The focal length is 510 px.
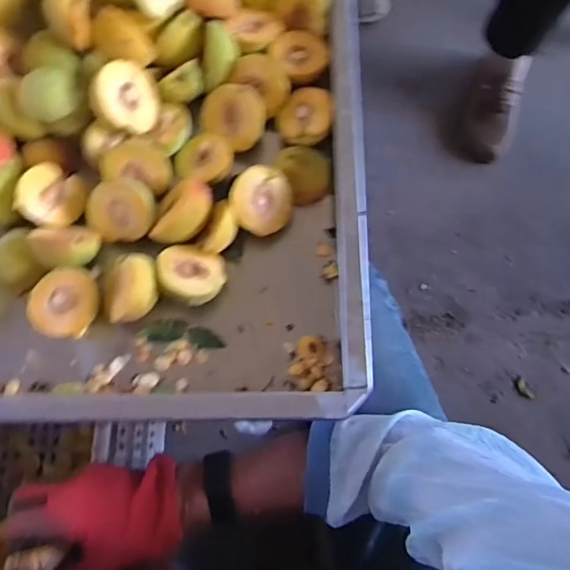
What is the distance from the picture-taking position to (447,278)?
2.872 feet

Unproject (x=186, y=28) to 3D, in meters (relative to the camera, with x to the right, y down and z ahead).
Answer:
(-0.100, -0.261, 0.518)

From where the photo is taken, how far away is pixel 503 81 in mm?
908

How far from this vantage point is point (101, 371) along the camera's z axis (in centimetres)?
46.7

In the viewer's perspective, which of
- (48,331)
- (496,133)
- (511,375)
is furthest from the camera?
(496,133)

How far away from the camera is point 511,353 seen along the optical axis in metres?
0.840

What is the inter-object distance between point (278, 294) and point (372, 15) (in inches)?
33.06

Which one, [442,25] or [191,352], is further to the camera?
[442,25]

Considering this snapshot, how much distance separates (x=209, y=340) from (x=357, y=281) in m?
0.149

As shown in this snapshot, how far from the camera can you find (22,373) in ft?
1.545

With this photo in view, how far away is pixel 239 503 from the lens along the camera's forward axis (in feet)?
1.450

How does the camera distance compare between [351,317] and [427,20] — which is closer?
[351,317]

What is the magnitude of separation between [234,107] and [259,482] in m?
0.361

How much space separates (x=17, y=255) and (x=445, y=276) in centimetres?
66.4

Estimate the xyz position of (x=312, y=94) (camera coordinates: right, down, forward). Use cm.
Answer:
(2.8, -19.5, 52.0)

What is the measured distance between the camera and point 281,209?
1.629ft

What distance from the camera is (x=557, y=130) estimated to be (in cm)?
112.4

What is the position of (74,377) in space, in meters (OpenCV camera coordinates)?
(-0.194, 0.085, 0.470)

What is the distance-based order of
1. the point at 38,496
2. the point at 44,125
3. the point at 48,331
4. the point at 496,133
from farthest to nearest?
1. the point at 496,133
2. the point at 44,125
3. the point at 48,331
4. the point at 38,496

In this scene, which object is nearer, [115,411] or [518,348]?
[115,411]

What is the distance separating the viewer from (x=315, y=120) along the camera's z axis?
511 millimetres

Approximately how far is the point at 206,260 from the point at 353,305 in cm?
14.5

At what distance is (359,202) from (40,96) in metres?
0.315
